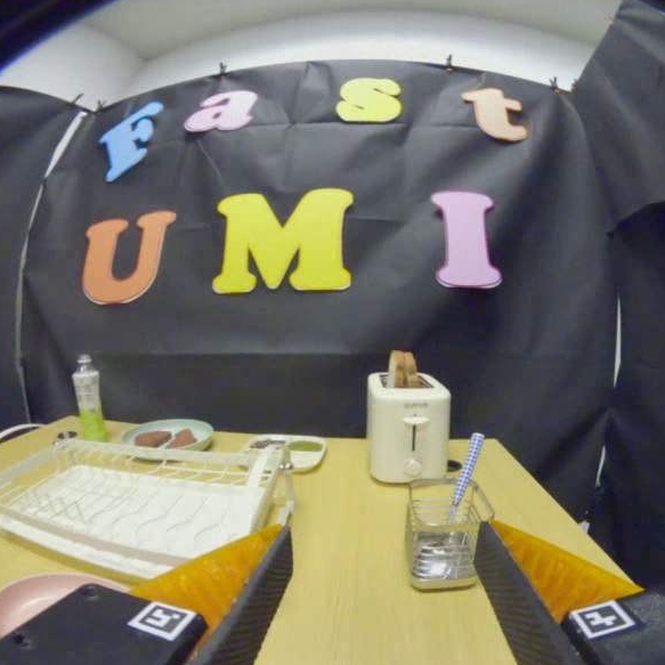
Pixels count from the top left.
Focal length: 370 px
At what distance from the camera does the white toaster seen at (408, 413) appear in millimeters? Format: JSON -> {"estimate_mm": 537}
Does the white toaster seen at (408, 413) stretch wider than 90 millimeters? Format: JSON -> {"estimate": true}
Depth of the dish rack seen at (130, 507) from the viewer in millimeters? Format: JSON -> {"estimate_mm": 377}
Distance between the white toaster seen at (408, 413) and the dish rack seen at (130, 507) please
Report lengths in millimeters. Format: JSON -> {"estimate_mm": 432}
